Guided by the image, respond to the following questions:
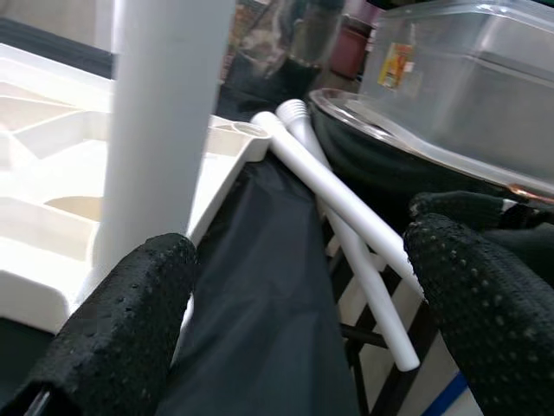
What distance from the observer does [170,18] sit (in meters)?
0.11

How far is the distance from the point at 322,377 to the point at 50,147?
0.30 m

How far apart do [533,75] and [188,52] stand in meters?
0.40

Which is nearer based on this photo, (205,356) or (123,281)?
(123,281)

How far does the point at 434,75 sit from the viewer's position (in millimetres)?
397

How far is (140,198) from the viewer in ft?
0.48

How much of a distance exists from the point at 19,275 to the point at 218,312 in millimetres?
111

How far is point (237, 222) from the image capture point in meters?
0.33

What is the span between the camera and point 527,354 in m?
0.06

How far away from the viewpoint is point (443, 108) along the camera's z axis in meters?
0.39

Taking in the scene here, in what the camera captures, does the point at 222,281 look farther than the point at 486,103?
No

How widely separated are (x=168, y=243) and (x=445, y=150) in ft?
1.23

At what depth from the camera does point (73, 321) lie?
0.203 ft

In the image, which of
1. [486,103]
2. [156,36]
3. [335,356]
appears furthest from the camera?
[486,103]

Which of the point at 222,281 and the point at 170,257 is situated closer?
the point at 170,257

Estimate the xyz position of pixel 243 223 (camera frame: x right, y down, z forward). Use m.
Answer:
(-0.035, 0.011, 0.331)

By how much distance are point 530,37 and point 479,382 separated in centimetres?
39.5

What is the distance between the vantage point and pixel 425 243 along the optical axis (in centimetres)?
9.3

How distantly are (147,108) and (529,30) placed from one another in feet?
1.26

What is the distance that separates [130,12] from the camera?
0.12m

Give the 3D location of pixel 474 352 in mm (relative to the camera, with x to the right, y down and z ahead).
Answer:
(40, 29, 73)

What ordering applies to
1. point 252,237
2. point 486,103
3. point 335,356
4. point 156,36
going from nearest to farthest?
point 156,36
point 335,356
point 252,237
point 486,103

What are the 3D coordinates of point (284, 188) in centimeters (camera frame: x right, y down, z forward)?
(0.4, -2.8, 43.1)
